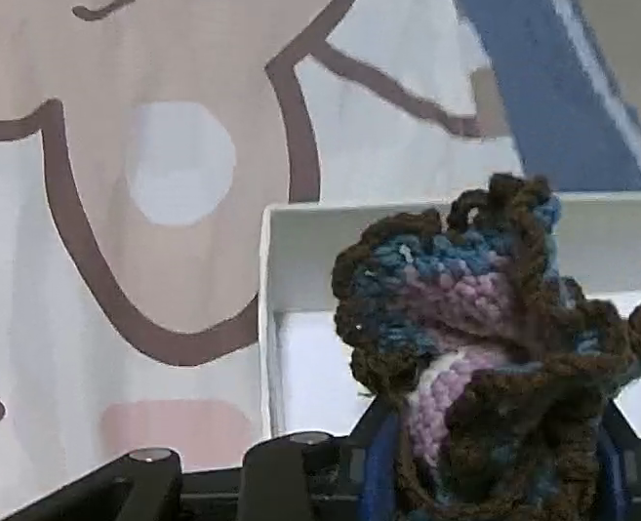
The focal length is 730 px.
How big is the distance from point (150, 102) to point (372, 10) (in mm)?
112

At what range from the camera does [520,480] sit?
4.21 inches

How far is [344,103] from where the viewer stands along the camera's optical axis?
288 millimetres

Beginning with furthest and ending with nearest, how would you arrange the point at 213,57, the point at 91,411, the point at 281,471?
the point at 213,57, the point at 91,411, the point at 281,471

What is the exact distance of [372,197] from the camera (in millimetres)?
261

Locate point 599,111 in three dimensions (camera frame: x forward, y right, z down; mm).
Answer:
(318, 129, -70)

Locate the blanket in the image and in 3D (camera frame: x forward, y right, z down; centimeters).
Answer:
(10, 34), at (30.1, -14.6, -9.8)

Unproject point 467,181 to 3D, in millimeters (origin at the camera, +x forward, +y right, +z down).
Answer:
(265, 54, -29)

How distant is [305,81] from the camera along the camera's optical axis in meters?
0.29

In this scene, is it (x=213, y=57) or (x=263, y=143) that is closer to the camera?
(x=263, y=143)

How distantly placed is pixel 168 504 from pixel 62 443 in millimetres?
121

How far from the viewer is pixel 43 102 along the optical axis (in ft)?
0.91

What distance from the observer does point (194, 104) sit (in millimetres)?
285

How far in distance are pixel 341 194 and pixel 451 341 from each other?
0.15 meters

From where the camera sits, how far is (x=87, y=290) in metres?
0.23

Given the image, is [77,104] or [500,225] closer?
[500,225]

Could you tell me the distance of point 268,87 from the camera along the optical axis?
0.29m
